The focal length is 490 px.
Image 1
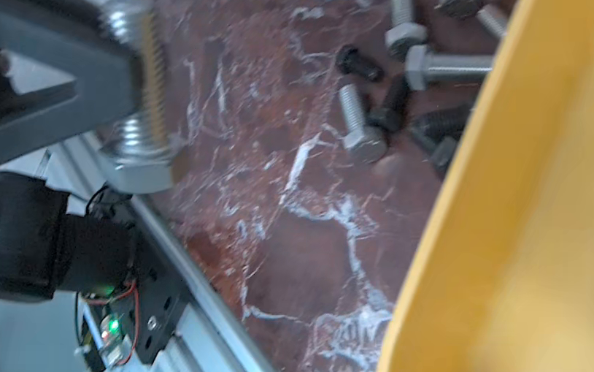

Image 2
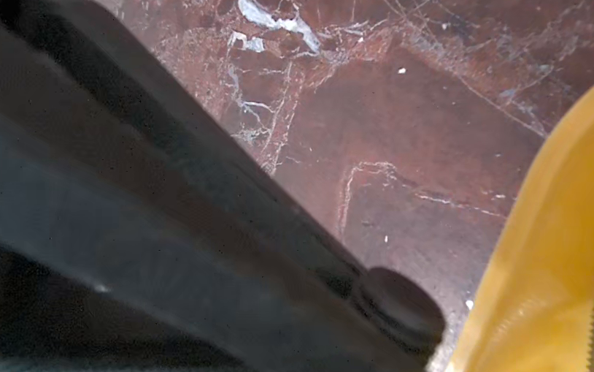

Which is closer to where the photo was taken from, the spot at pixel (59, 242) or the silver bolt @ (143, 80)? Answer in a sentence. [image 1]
The silver bolt @ (143, 80) is closer.
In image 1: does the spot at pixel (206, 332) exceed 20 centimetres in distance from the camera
Yes.
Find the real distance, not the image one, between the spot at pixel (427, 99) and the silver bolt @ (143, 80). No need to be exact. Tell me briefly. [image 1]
Estimated: 20 centimetres.
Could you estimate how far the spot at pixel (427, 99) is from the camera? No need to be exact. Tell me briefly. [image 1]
Maybe 29 centimetres.
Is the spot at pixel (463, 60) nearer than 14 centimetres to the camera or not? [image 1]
No.
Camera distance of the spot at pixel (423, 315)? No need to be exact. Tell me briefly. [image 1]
Approximately 20 centimetres.
